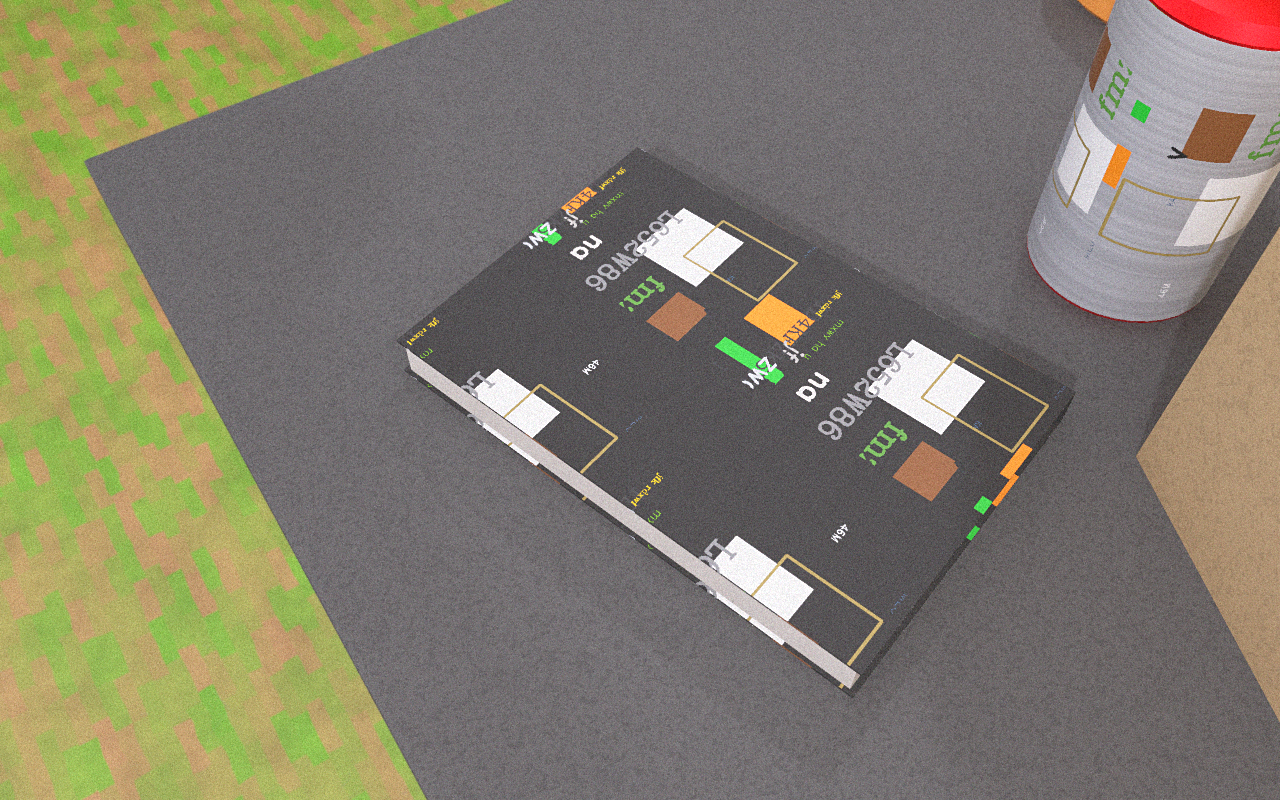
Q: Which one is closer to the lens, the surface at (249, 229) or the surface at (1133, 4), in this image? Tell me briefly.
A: Going with the surface at (1133, 4).
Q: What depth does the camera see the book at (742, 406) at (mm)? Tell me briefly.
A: About 362 mm from the camera.
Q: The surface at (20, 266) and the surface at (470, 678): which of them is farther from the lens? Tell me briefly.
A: Farther: the surface at (20, 266)
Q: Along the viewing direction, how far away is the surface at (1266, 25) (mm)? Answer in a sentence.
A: I'd say 308 mm.
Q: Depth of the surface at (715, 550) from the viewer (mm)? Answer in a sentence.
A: Its depth is about 331 mm.
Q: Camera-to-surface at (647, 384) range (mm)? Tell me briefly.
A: Depth: 367 mm.
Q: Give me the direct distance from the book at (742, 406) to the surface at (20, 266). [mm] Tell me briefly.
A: About 1603 mm apart.
